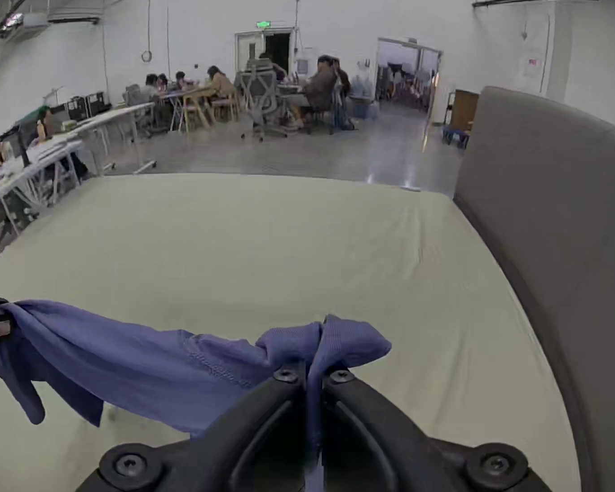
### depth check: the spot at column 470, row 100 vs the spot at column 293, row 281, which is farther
the spot at column 470, row 100

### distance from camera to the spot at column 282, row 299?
53.2 cm

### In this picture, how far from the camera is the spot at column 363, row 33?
459.0 cm

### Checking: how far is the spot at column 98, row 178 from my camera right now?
112.1 cm

